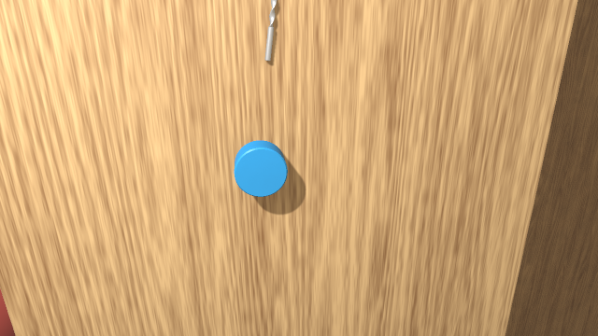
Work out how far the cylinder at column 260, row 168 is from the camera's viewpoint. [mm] Around 347 millimeters.
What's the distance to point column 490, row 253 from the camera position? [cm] Point column 490, row 253 sits about 43.9 centimeters away.
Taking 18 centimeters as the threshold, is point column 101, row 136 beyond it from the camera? Yes
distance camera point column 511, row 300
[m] Depth: 0.467 meters.
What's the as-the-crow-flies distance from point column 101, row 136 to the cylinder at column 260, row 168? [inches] They're about 5.2 inches apart.
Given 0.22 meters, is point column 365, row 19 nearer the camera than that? No
